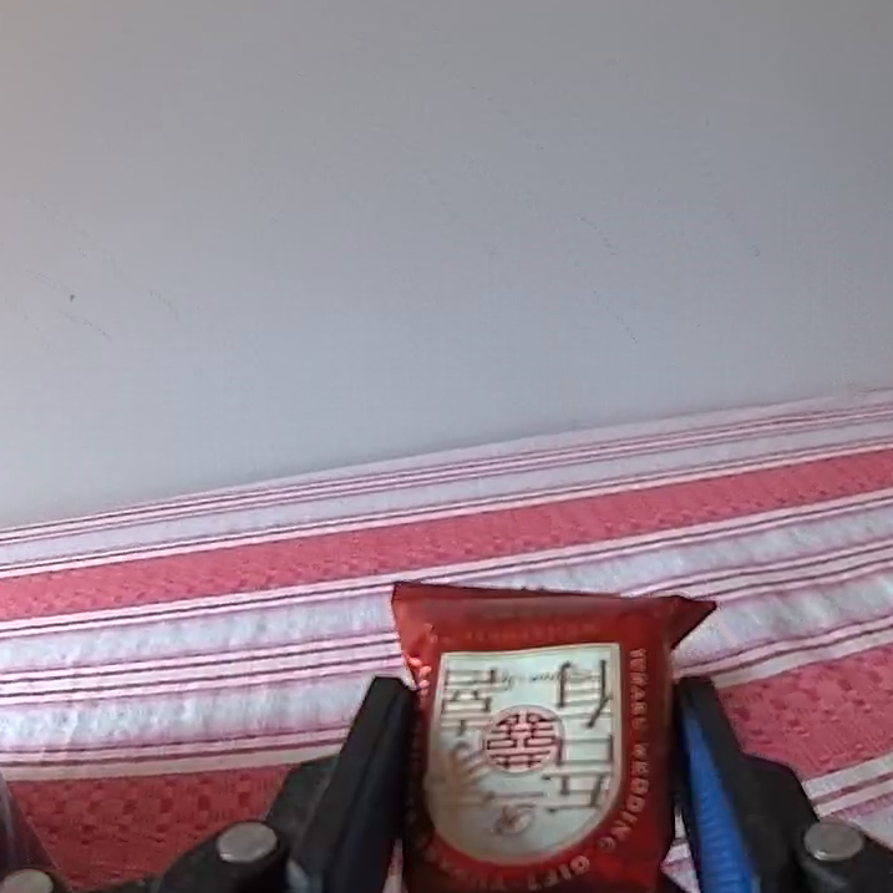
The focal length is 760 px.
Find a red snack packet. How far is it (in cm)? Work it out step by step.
Position in the image: (543, 752)
Endpoints: (414, 747), (672, 760)
Apparent size = √((672 − 414)² + (760 − 747)²) = 258 px
Actual size ≈ 3.6 cm
Distance from the camera = focal length × actual size / apparent size = 760 × 3.6 / 258 = 10.6 cm
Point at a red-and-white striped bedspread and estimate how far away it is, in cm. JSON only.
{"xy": [141, 663], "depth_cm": 28.4}
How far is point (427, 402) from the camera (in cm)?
46.9
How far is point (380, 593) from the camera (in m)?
0.328
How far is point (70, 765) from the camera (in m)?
0.226
